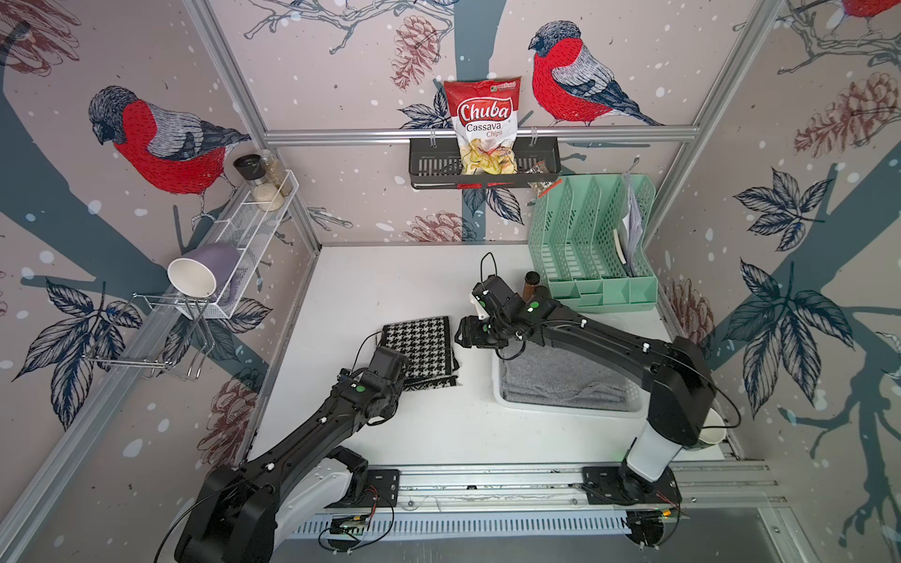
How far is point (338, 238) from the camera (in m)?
1.27
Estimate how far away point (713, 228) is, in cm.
92.6
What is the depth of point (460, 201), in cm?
116.6
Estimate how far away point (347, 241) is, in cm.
127.1
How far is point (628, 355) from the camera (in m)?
0.49
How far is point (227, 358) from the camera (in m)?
0.83
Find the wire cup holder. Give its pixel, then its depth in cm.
(170, 334), 68.0 cm
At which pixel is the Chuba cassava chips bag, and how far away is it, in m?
(486, 141), 0.866 m
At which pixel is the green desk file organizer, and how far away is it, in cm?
(585, 232), 112.7 cm
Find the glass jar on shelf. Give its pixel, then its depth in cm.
(274, 169), 86.2 cm
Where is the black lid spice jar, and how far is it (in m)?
(268, 197), 0.845 m
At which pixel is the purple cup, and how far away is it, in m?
(201, 272), 0.619 m
